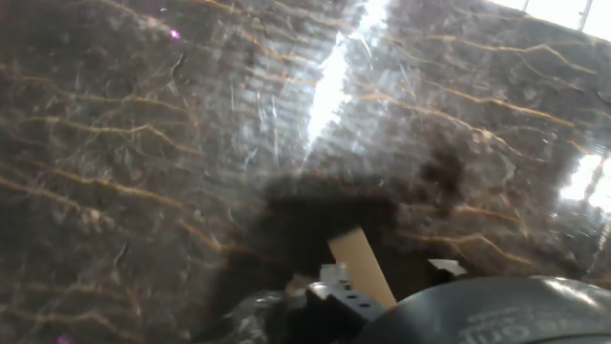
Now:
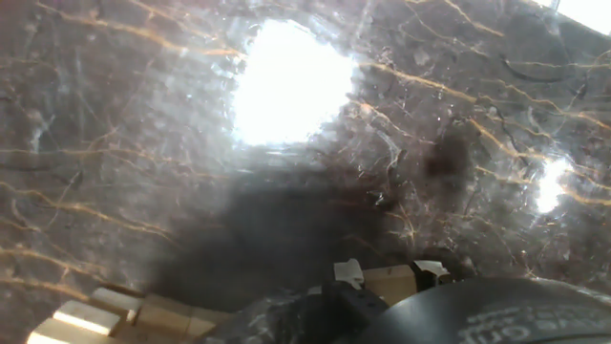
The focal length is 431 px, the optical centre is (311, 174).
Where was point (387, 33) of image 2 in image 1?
[501, 76]
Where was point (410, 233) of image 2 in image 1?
[524, 232]
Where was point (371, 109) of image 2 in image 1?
[491, 135]
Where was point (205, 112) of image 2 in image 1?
[362, 141]
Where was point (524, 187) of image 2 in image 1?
out of view
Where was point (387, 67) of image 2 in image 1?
[503, 102]
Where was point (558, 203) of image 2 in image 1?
out of view
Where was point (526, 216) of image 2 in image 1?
out of view
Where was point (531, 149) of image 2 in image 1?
out of view
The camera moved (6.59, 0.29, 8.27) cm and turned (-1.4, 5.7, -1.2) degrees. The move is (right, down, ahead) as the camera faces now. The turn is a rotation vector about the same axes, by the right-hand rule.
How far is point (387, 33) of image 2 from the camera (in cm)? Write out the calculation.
Match in image 1: (501, 76)
Lens distortion: small
With the camera's turn undone = (501, 76) rotated by (1.4, -5.7, 1.2) degrees = (455, 72)
Disparity in x = 455 - 387 = 68 px
Pixels from centre = 455 - 311 = 144 px
Depth = (focal length * move right - pixels from centre * move ahead) / disparity = (431 * 6.59 - 144 * 8.27) / 68 = (2840.29 - 1190.88) / 68 = 1649.41 / 68 = 24.3 cm
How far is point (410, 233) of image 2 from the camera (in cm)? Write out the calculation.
Match in image 1: (524, 232)
Lens distortion: small
With the camera's turn undone = (524, 232) rotated by (1.4, -5.7, 1.2) degrees = (471, 223)
Disparity in x = 471 - 410 = 61 px
Pixels from centre = 471 - 311 = 160 px
Depth = (focal length * move right - pixels from centre * move ahead) / disparity = (431 * 6.59 - 160 * 8.27) / 61 = (2840.29 - 1323.2) / 61 = 1517.09 / 61 = 24.9 cm
